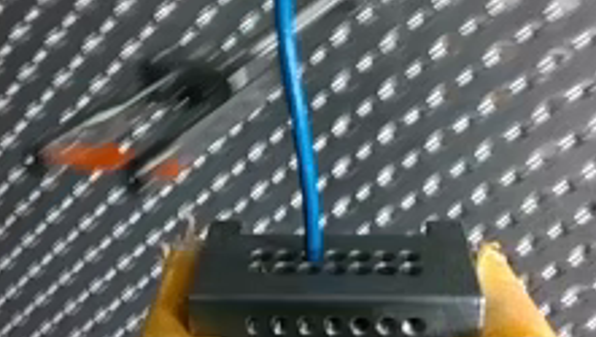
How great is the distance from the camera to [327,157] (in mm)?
348

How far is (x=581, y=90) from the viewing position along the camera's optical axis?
29.4cm

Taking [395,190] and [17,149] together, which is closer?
[395,190]

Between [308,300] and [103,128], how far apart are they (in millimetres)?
94

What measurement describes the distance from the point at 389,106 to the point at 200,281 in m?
0.220

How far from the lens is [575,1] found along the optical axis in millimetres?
279

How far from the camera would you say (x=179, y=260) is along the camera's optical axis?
12.7cm

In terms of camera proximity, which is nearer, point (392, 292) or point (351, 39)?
point (392, 292)

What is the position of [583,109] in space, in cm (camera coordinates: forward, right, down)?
(29.4, 10.5, -2.2)

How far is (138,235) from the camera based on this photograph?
0.413 meters

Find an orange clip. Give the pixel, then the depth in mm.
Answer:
(101, 155), 183 mm

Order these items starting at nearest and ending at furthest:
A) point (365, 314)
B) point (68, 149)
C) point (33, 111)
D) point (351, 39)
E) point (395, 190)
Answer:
point (365, 314) < point (68, 149) < point (351, 39) < point (395, 190) < point (33, 111)

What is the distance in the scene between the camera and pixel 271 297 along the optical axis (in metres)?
0.111

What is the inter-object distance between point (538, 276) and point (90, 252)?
0.233 m

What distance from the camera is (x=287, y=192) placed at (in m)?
0.364

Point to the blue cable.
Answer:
(289, 22)

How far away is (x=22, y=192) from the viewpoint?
0.432m

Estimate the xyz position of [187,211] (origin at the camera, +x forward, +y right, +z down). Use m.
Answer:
(0.396, -0.054, 0.021)
